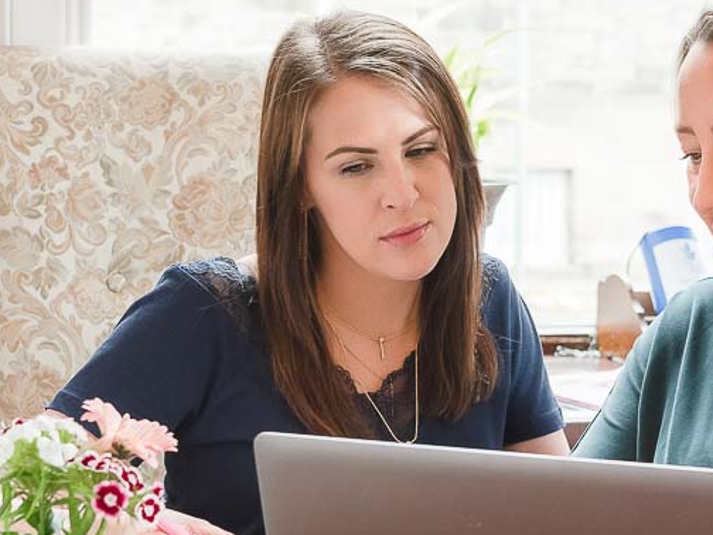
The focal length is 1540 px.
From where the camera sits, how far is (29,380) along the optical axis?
2.58 metres

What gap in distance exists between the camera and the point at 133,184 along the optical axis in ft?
8.56

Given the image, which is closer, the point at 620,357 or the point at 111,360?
the point at 111,360

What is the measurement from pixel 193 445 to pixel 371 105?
1.43 ft

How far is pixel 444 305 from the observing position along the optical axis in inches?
70.8

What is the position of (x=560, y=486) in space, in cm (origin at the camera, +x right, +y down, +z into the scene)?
(12, 13, 93)

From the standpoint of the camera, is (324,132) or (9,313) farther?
(9,313)

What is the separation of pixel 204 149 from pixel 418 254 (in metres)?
1.00

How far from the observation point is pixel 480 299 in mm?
1827

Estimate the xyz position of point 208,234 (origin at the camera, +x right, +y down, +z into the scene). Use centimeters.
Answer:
(-25, -6, 264)

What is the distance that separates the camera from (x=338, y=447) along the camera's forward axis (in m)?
1.01

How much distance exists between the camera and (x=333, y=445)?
101 cm

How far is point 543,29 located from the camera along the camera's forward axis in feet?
11.4

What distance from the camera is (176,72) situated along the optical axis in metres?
2.65

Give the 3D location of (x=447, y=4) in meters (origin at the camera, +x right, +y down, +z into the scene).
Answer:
(0.20, -0.59, 3.47)

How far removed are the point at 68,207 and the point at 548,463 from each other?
5.82 feet

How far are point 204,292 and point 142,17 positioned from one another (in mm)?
1512

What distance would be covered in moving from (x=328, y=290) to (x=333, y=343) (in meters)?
0.07

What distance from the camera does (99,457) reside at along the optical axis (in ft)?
3.30

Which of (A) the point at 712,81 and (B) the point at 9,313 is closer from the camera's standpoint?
(A) the point at 712,81

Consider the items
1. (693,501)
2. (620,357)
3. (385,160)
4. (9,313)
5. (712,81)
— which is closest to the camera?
(693,501)

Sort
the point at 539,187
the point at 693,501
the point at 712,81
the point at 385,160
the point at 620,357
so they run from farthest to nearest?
the point at 539,187 → the point at 620,357 → the point at 385,160 → the point at 712,81 → the point at 693,501

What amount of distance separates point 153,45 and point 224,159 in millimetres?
504
